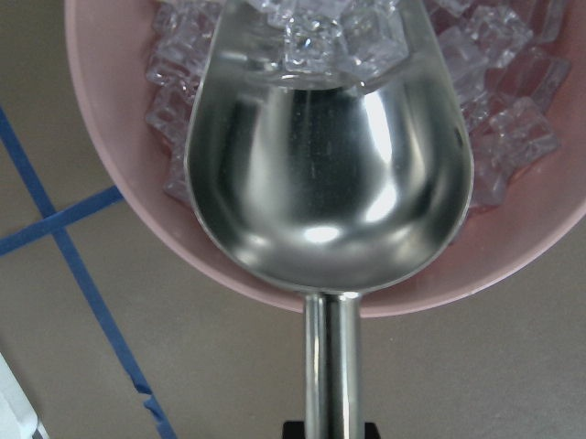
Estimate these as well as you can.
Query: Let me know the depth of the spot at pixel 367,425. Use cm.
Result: 13.3 cm
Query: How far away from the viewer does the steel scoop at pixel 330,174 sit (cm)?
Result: 15.3 cm
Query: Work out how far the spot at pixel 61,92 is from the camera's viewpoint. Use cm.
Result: 25.0 cm
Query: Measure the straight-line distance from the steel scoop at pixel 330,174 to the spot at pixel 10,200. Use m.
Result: 0.221 m
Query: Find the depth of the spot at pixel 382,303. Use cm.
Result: 16.0 cm
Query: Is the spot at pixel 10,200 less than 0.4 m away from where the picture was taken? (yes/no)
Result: yes
